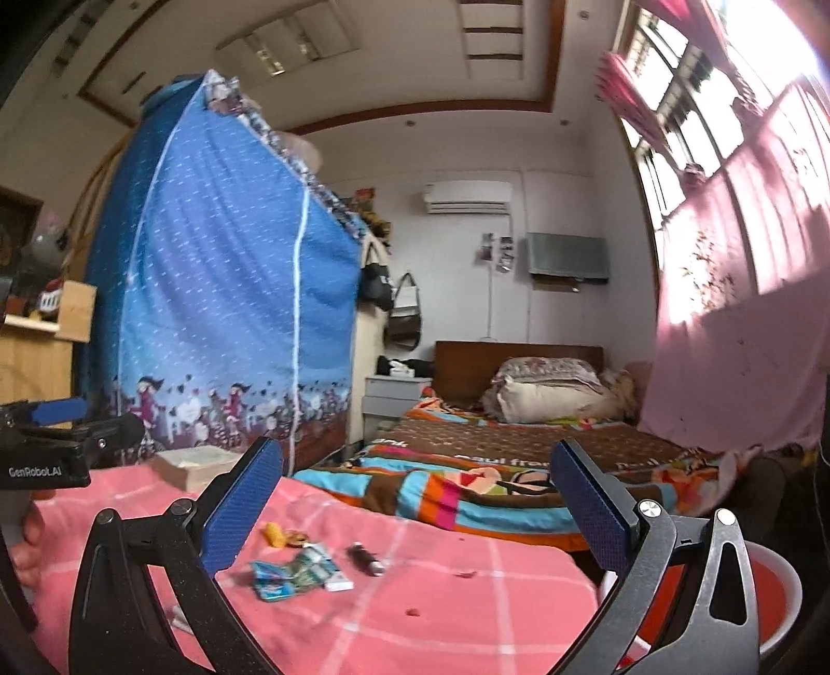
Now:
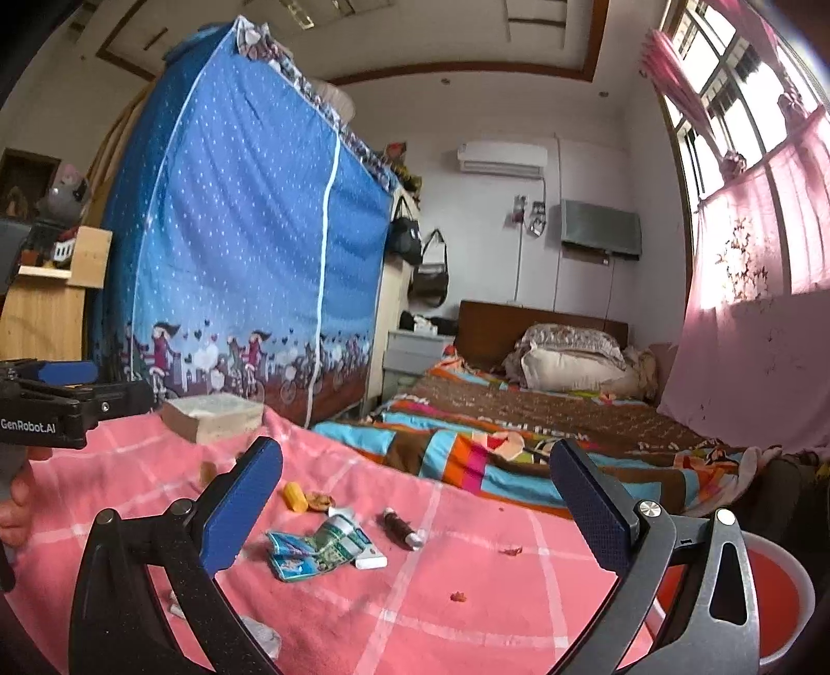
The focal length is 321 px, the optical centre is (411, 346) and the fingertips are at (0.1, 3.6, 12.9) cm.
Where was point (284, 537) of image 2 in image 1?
[265, 565]
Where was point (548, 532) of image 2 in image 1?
[505, 557]
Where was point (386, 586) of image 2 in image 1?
[351, 604]
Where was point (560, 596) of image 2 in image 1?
[510, 611]
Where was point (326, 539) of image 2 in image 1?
[299, 567]
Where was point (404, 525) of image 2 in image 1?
[369, 555]
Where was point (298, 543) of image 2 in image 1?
[276, 570]
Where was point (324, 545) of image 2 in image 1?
[298, 572]
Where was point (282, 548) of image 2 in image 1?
[263, 573]
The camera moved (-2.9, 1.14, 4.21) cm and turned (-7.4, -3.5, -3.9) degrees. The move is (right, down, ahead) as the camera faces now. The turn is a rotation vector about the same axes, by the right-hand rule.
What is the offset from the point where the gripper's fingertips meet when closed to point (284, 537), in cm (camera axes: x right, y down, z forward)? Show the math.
Match in image 1: (265, 565)
Lens distortion: too large to triangulate
Depth ≈ 16.7 cm
Right of the camera ≈ -8.2 cm
Down from the camera ≈ 12.2 cm
Offset = (right, down, depth) - fingertips = (-8.2, 12.2, 16.7) - (0.1, 3.6, 12.9) = (-8.3, 8.6, 3.8) cm
Between the fingers? no
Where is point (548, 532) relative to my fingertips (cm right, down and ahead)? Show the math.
Match in image 1: (505, 557)
Lens distortion: too large to triangulate
Depth ≈ 24.2 cm
Right of the camera ≈ 12.7 cm
Down from the camera ≈ 17.4 cm
Offset = (right, down, depth) - fingertips = (12.7, 17.4, 24.2) - (0.1, 3.6, 12.9) = (12.6, 13.8, 11.3) cm
Between the fingers? no
